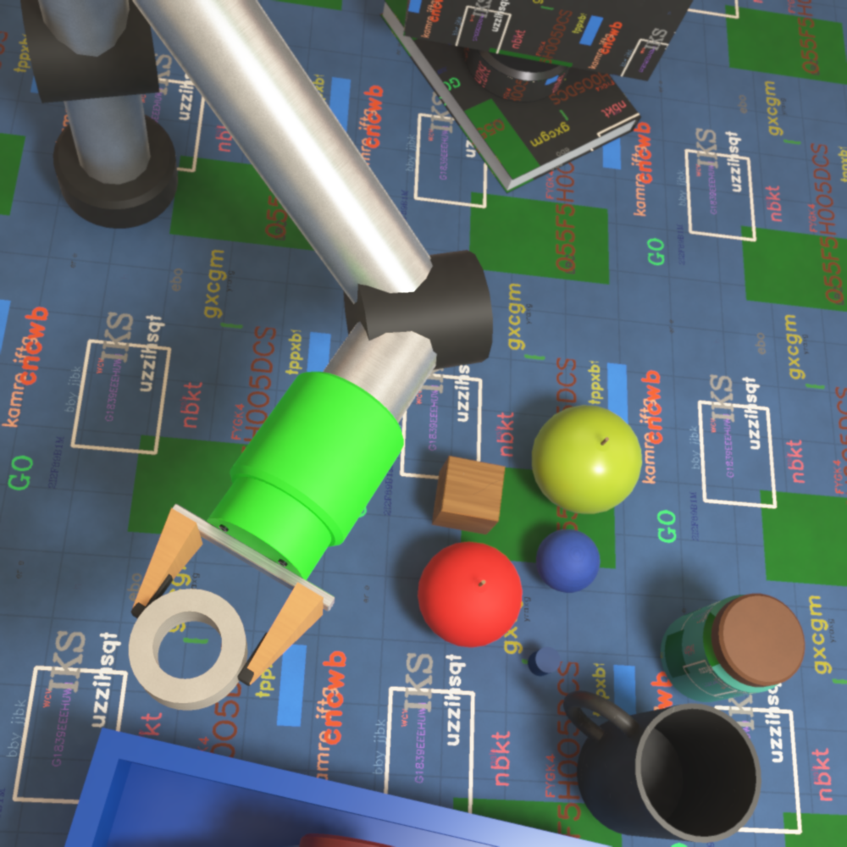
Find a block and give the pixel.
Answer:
(468, 495)

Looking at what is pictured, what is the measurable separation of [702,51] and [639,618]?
0.498 metres

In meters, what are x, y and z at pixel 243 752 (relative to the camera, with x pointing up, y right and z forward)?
(-0.206, -0.112, 0.655)

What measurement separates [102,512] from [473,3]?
1.447 ft

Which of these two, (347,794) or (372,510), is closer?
(347,794)

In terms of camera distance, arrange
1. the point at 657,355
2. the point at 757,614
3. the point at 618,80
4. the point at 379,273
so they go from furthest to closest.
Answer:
the point at 618,80
the point at 657,355
the point at 757,614
the point at 379,273

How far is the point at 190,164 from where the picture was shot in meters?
0.787

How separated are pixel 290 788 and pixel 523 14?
0.547 meters

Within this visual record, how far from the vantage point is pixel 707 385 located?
795mm

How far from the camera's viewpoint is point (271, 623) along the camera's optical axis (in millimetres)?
684

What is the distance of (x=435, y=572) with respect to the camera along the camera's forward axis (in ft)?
2.170

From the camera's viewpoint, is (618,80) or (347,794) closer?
(347,794)

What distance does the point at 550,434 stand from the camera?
0.703 metres

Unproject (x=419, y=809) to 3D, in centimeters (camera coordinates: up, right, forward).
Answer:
(-21.7, -0.2, 58.9)

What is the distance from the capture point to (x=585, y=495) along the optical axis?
69.2 centimetres

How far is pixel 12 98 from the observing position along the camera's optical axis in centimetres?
78.1

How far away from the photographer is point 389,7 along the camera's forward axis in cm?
84.1

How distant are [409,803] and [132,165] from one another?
17.90 inches
